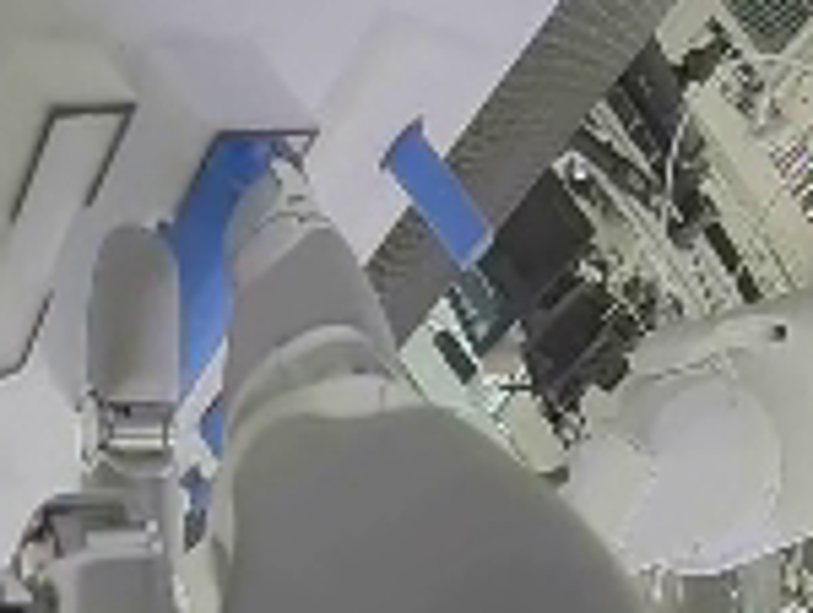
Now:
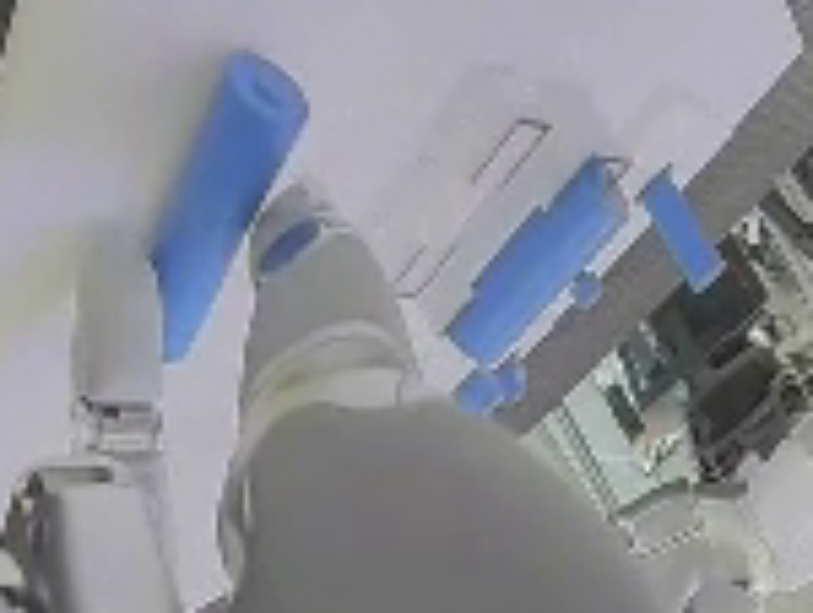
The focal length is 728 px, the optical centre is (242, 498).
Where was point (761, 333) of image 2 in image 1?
[590, 268]
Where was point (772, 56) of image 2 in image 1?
out of view
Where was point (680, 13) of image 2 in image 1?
out of view
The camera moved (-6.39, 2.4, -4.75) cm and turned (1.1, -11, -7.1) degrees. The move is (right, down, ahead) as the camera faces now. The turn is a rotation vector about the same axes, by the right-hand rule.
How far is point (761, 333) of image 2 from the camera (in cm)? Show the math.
In image 1: (590, 268)
Lens distortion: too large to triangulate
Estimated depth ≈ 155.9 cm
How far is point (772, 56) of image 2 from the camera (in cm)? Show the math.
In image 1: out of view, so can't triangulate
Estimated depth ≈ 26.0 cm
